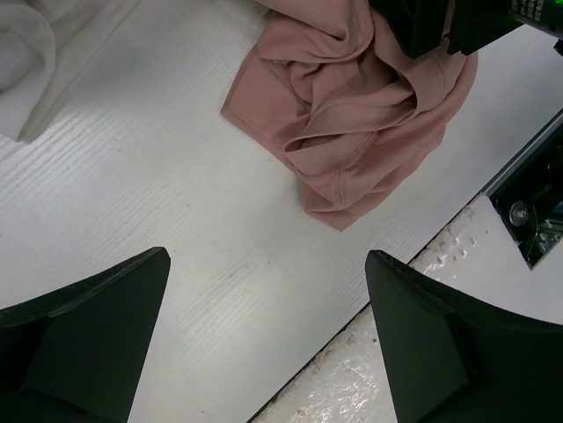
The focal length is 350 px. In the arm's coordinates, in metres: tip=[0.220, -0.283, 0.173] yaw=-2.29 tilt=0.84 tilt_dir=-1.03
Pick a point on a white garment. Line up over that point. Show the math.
White garment: at (44, 59)
Going straight down, the gripper lands at: (214, 220)
Error right in the picture ~ -0.114 m
Error up in the picture ~ 0.112 m
Picture right, in the arm's axes = (cos(yaw), sin(yaw)) = (cos(-2.29), sin(-2.29)) = (-0.659, -0.752)
Picture up, in the arm's axes = (-sin(yaw), cos(yaw)) = (0.752, -0.659)
Move = error right * picture right + error up * picture up = -0.114 * (-0.659, -0.752) + 0.112 * (0.752, -0.659) = (0.159, 0.012) m
Goal = tip + move = (0.220, -0.283) + (0.159, 0.012) = (0.379, -0.271) m
Distance to move = sqrt(0.159**2 + 0.012**2) = 0.159 m
Lined up already (within 0.02 m)? 0.159 >= 0.02, so no
